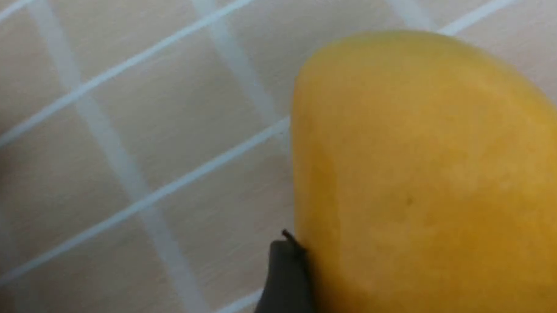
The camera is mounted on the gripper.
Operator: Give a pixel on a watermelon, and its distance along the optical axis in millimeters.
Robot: I can't answer that: there isn't a watermelon in the photo.
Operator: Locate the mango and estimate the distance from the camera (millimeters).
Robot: x=447, y=194, 103 mm
